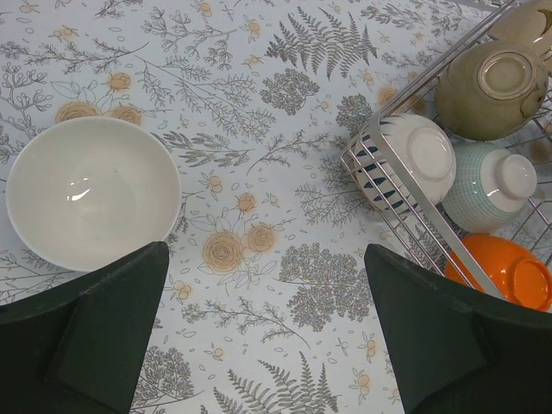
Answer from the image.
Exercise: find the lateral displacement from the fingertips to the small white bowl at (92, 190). left 0.153 meters
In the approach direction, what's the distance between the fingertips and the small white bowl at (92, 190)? 0.117 meters
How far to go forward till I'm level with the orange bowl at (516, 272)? 0.084 meters
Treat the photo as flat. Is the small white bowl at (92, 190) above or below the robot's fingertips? above
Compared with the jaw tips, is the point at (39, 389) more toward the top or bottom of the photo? bottom
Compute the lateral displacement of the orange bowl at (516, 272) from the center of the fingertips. right 0.245 meters
